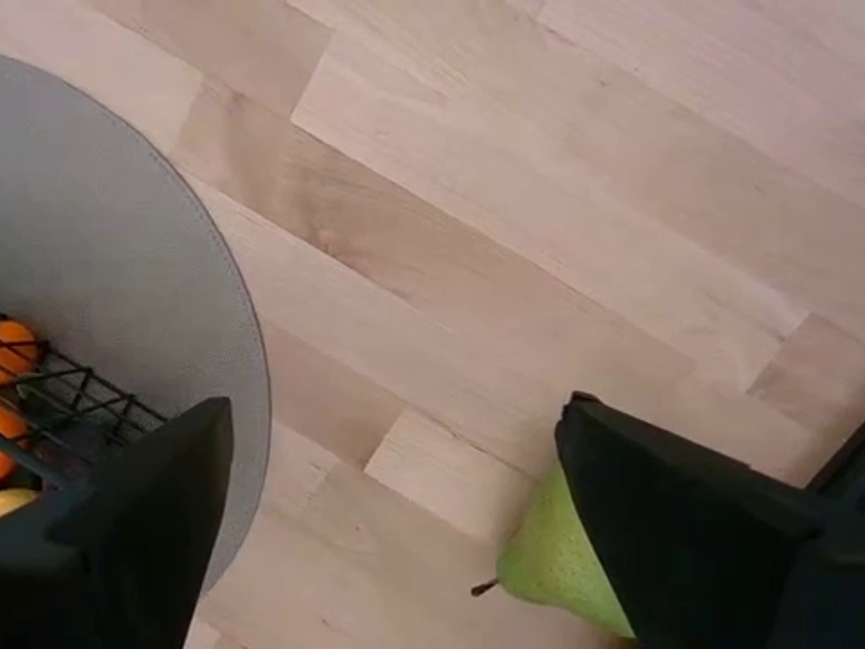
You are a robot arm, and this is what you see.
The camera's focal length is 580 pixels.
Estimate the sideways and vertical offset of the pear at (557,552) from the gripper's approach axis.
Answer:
7.7cm right / 12.6cm down
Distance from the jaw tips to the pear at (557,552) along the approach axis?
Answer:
10.3cm
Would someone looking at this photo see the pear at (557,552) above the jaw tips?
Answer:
no
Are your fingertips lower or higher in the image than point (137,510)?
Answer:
higher
